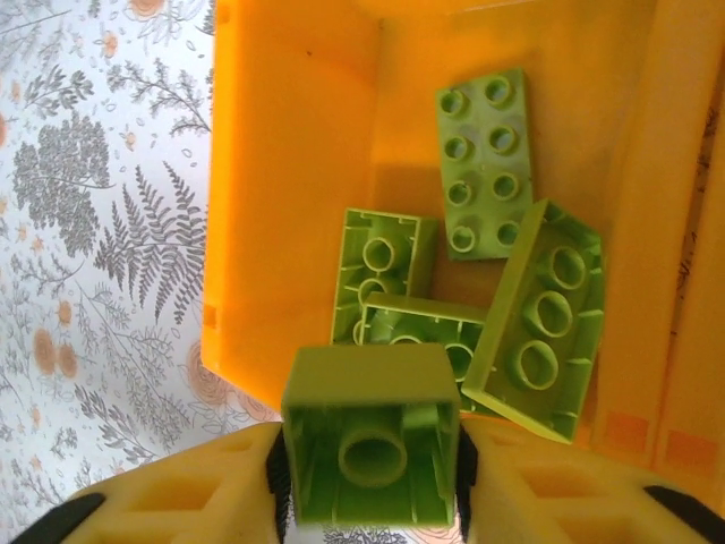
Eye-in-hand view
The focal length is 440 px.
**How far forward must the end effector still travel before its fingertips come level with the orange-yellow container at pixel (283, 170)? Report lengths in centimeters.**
about 8.0 centimeters

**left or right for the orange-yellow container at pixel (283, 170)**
left

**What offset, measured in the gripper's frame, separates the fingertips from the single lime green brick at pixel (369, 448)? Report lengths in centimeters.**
0.0 centimeters left, then 0.0 centimeters down, then 0.2 centimeters back

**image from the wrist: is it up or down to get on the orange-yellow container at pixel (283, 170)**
up

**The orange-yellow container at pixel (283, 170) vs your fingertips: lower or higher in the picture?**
higher

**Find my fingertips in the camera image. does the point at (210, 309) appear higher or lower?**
higher

